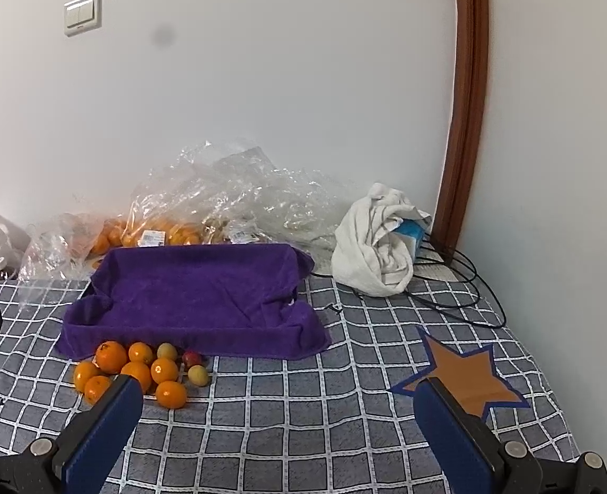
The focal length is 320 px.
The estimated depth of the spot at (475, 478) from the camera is 2.3 in.
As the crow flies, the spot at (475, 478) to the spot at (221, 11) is 28.0 in.
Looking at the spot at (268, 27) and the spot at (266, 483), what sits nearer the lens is the spot at (266, 483).
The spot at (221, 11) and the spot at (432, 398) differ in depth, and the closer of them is the spot at (432, 398).
